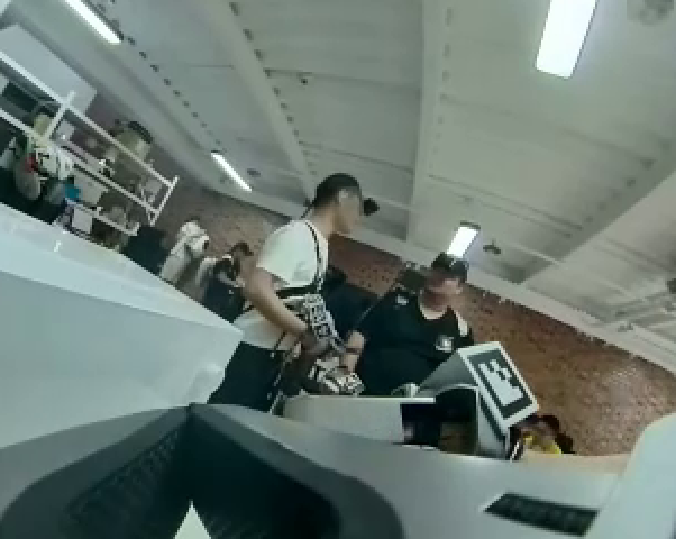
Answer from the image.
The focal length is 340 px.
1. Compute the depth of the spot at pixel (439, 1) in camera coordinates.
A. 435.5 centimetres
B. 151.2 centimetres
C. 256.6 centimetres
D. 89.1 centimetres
B.
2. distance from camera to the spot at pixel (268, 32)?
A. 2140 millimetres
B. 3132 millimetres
A.
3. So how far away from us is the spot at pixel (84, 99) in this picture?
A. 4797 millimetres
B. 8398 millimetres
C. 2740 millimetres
C.
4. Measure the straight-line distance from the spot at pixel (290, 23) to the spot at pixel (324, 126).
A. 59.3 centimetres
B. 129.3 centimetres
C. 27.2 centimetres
B.
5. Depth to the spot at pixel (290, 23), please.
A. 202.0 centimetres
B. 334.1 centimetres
A.
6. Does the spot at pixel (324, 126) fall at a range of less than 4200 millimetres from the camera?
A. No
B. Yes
B.
